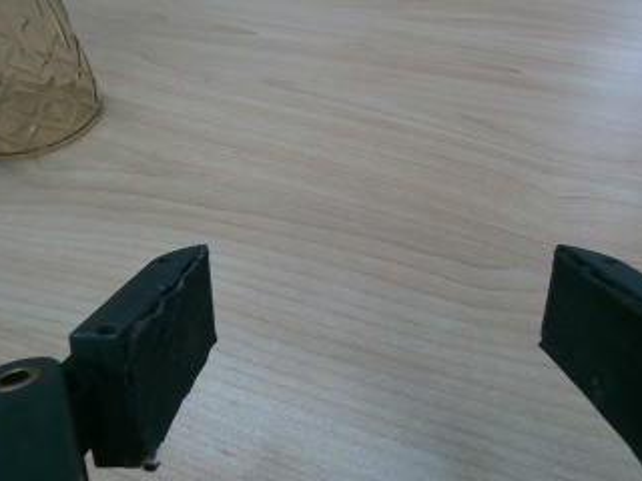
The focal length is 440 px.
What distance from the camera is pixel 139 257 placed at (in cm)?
18.0

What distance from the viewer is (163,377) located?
0.251 ft

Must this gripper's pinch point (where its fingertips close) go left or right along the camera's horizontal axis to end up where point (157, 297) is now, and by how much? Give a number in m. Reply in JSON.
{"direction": "left", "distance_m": 0.042}

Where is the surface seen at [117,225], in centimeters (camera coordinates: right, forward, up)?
(-8.8, 19.2, 0.7)

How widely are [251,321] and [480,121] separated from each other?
0.525ft

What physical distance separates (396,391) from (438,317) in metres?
0.032

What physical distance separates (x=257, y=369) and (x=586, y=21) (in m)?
0.323

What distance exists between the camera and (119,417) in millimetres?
68

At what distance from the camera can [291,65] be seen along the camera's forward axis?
0.272m

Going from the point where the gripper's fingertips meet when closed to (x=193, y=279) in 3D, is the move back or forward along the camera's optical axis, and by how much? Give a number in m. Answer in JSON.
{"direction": "back", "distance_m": 0.024}

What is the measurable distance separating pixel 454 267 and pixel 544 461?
7.2 centimetres

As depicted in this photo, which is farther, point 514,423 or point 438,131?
point 438,131

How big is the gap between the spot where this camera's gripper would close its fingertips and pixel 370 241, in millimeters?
69

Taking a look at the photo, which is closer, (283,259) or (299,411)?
(299,411)

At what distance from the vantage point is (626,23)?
0.292 metres

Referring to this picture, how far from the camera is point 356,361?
0.147 meters

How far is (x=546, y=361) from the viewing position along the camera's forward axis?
0.470 feet

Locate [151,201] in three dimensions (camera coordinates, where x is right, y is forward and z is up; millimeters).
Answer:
(-76, 201, 18)

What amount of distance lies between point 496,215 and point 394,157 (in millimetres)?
57

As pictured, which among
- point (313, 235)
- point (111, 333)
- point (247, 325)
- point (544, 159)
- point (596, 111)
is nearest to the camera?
point (111, 333)

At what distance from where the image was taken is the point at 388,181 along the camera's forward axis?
20.2cm

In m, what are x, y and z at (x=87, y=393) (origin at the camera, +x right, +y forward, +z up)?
(-0.035, 0.067, -0.023)

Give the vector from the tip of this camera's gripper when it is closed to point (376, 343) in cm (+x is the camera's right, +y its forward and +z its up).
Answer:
(0.5, 3.9, -3.0)

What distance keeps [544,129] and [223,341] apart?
0.625ft

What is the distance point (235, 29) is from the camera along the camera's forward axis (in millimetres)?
307

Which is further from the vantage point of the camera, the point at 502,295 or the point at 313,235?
the point at 313,235

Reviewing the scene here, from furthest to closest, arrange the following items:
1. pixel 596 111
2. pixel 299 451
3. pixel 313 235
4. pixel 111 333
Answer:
pixel 596 111 → pixel 313 235 → pixel 299 451 → pixel 111 333
